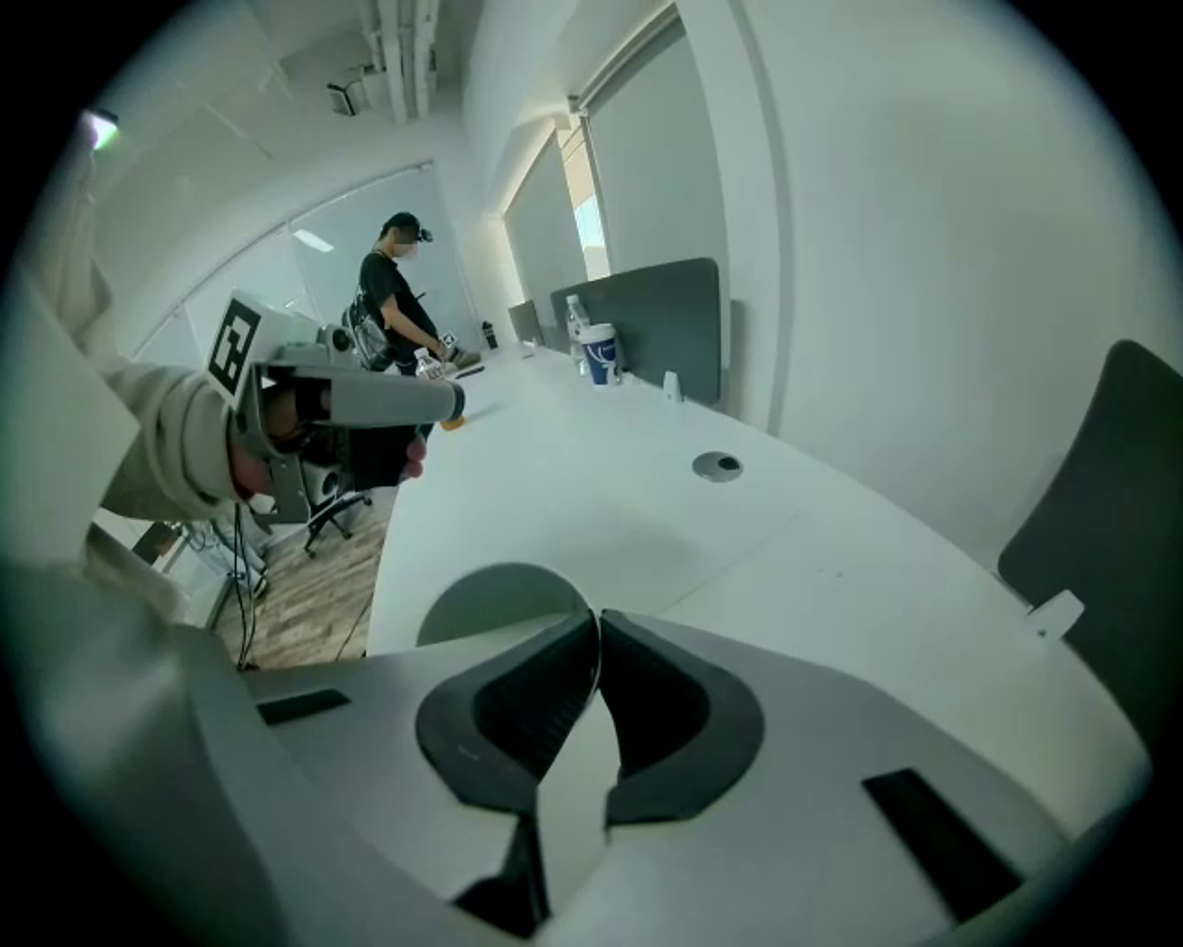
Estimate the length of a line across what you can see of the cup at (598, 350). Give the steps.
Physical size ≈ 14.4 cm
Endpoints: (595, 324), (602, 385)
Size in pixels = √((602 − 595)² + (385 − 324)²) = 61 px
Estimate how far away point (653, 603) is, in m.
0.231
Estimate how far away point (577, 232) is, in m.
0.940
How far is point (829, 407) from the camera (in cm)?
35.4
